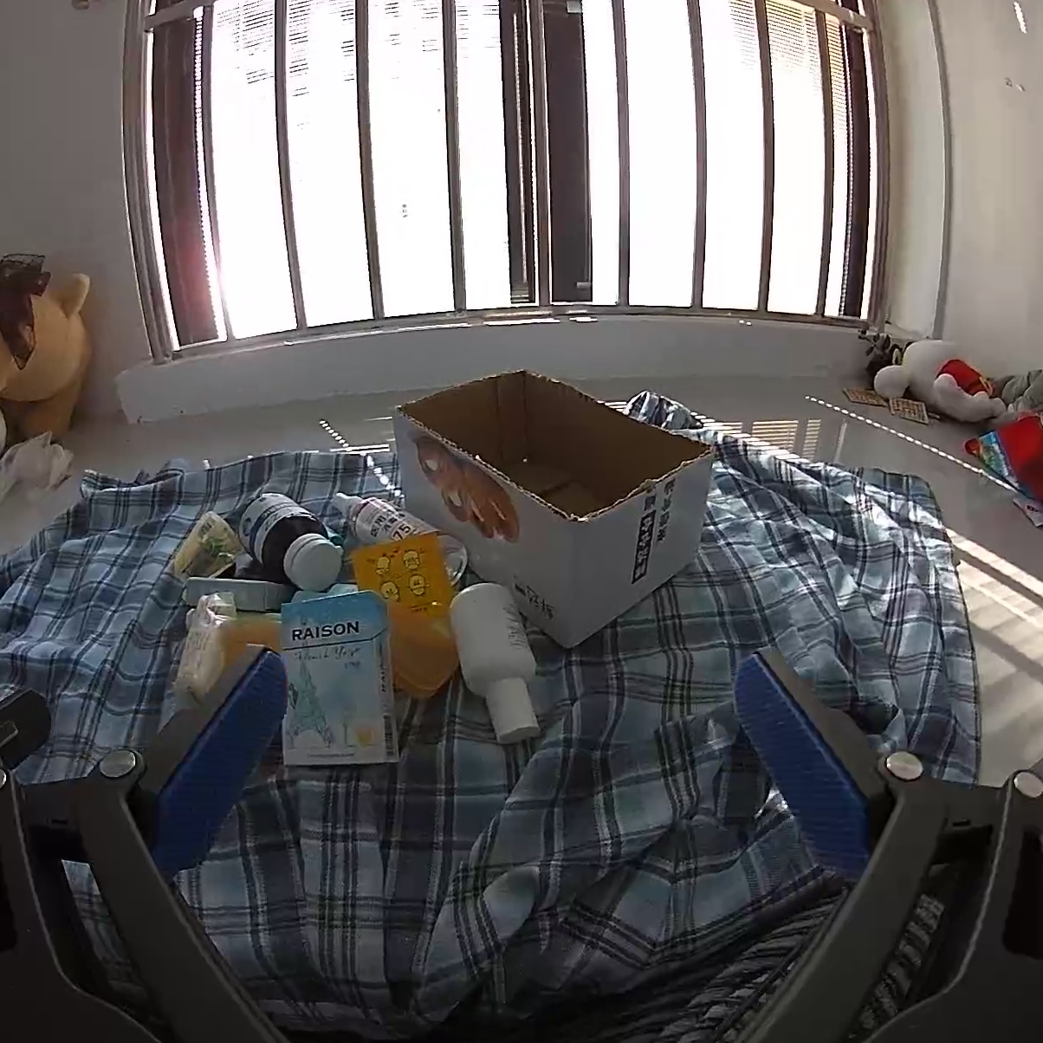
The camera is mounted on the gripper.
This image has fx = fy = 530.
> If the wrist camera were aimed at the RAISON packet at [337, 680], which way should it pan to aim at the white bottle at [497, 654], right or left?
right
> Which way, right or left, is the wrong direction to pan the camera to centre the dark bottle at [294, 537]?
right
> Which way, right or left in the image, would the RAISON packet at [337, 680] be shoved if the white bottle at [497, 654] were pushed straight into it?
left
